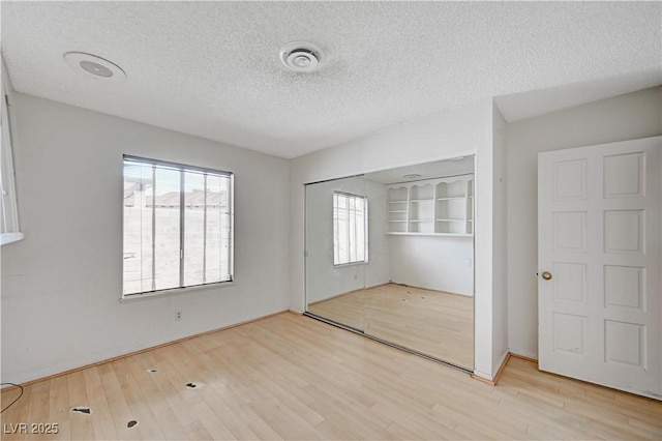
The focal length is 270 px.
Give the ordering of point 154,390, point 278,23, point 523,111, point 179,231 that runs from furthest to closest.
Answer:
point 179,231 → point 523,111 → point 154,390 → point 278,23

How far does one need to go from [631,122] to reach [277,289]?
176 inches

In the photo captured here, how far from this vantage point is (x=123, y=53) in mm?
1822

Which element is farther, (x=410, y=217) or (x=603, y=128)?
(x=410, y=217)

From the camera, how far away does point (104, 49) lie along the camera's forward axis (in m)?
1.78

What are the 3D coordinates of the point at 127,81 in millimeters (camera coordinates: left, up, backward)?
(1622, 1111, -2186)

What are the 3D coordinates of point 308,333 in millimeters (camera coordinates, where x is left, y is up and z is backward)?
(290, -1475, -3564)

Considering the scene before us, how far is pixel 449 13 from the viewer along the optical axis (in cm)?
148

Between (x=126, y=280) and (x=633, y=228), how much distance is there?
4813mm

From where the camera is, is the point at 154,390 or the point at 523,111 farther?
the point at 523,111

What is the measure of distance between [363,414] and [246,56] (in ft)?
8.81

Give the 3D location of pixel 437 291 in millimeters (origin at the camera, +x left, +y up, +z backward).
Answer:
(-1315, -879, -3396)

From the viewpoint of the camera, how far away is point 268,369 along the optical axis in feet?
8.80

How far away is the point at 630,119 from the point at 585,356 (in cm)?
212

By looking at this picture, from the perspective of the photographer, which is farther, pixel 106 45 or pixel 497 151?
pixel 497 151

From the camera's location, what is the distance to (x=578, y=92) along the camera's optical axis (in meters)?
2.37

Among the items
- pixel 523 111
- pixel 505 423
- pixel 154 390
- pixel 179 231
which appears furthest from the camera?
pixel 179 231

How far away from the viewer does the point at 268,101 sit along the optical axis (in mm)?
2559

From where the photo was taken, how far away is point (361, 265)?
13.2ft

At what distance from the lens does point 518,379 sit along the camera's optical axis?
248cm

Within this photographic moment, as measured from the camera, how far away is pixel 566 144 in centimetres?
270

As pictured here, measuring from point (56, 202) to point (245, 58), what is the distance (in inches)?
90.5

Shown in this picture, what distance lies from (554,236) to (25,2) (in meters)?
4.10
